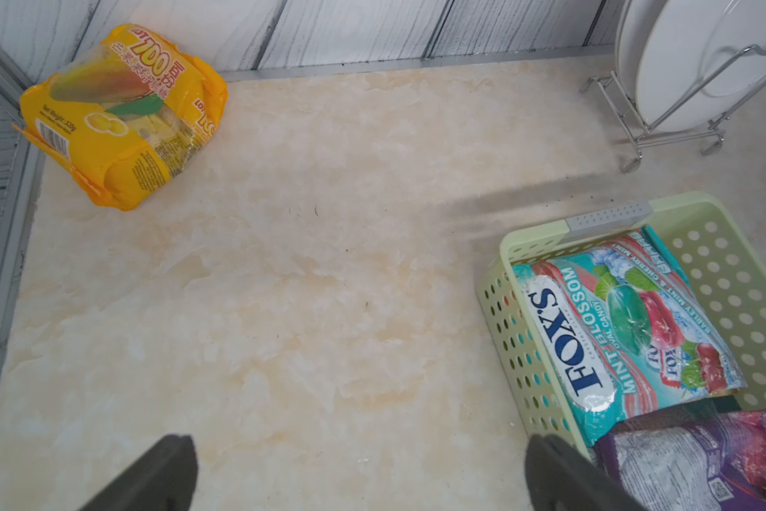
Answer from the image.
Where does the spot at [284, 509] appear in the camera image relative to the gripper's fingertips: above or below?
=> The spot at [284, 509] appears below the gripper's fingertips in the camera image.
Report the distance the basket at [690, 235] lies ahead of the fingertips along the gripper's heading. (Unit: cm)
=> Estimated 23.3 cm.
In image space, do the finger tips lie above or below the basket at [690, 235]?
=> In the picture, the finger tips are below the basket at [690, 235].
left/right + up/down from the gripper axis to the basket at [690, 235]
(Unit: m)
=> It's 0.313 m to the right and 0.053 m down in the gripper's frame.
